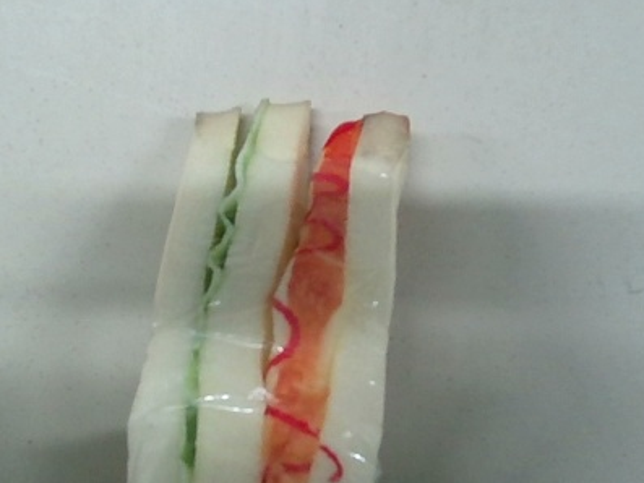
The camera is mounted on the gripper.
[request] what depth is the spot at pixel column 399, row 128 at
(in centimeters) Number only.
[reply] 15.6
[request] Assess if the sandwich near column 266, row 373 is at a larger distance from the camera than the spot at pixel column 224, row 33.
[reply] No
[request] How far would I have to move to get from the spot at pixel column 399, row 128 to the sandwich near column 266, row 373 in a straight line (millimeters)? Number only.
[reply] 73
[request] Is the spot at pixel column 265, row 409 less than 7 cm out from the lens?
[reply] No
